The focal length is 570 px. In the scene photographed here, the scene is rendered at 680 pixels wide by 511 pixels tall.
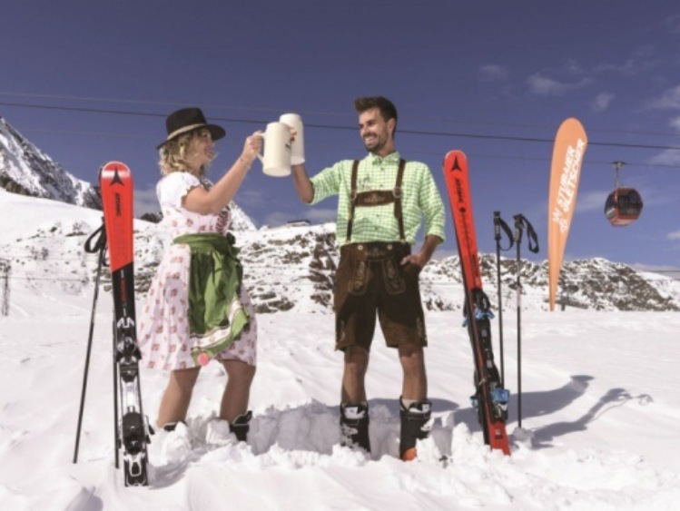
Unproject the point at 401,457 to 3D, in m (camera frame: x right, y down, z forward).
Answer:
(0.32, 1.05, 2.93)

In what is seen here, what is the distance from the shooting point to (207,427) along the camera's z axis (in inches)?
111

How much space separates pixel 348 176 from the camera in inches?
126

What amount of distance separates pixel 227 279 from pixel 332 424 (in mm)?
1139

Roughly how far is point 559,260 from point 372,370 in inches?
97.2

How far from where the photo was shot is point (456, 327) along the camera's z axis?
10781 millimetres

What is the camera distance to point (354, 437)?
292 centimetres

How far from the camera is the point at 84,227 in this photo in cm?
6125

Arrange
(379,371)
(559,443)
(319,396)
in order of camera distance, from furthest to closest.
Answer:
(379,371) → (319,396) → (559,443)

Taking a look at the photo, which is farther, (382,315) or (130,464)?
(382,315)

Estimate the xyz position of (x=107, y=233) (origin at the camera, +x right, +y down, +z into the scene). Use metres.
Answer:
(-1.03, -0.10, 2.51)

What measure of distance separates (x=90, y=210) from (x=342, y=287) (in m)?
78.2

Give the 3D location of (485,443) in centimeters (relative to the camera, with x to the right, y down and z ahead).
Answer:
(80, 103, 311)

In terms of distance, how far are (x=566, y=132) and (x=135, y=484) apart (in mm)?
5842

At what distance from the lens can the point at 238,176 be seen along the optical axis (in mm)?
2510

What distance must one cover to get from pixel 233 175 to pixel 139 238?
60191 millimetres

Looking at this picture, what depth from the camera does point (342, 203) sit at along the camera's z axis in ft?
10.5

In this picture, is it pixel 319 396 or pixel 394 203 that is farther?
pixel 319 396

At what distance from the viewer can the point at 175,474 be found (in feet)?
7.74

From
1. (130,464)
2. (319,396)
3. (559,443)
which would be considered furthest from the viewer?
(319,396)

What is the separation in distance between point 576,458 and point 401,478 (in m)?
1.03

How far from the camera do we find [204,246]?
2.83 meters

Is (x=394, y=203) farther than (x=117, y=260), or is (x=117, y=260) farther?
(x=394, y=203)
